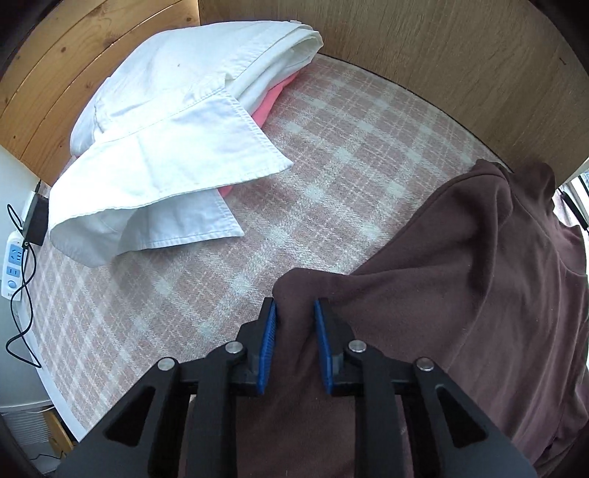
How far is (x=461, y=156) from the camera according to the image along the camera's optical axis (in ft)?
0.491

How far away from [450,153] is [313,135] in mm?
122

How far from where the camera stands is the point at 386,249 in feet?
0.436

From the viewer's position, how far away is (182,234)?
0.428 ft

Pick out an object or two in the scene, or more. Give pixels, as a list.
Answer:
- power strip (13, 265)

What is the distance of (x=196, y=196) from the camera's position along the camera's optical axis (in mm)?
122

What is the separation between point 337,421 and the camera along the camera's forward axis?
105mm

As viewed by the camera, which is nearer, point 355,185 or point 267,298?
point 267,298

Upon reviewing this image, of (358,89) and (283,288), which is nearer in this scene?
(283,288)

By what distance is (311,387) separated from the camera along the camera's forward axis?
114mm

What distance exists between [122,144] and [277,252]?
124 millimetres

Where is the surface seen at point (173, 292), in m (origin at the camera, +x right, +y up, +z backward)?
(-0.085, -0.032, -0.141)

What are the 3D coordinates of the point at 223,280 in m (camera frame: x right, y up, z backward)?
(-0.046, -0.022, -0.140)

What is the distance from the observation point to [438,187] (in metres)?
0.144

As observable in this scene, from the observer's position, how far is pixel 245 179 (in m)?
0.124

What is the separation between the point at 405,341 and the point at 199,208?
145 mm

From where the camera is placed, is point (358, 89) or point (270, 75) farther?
point (358, 89)

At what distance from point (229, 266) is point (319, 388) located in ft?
0.312
